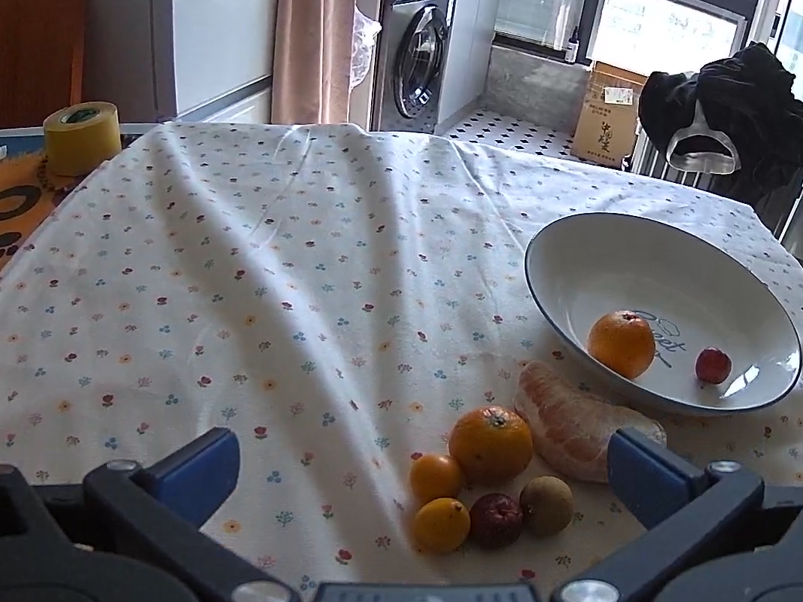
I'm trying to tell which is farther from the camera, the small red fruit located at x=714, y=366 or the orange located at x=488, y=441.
The small red fruit, it's more distant.
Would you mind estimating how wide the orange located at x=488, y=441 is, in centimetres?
Around 3.7 centimetres, I'd say.
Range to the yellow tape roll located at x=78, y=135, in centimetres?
About 43.8 centimetres from the camera.
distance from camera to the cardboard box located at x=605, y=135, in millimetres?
I'd estimate 2401 millimetres.
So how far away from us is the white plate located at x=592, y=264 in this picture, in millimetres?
Close to 406 millimetres.
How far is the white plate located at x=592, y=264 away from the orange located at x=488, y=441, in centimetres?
approx 20.3 centimetres
